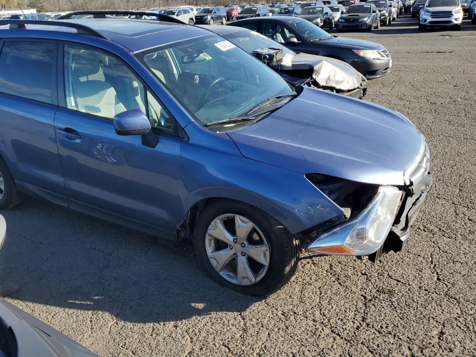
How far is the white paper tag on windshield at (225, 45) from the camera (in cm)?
419.5
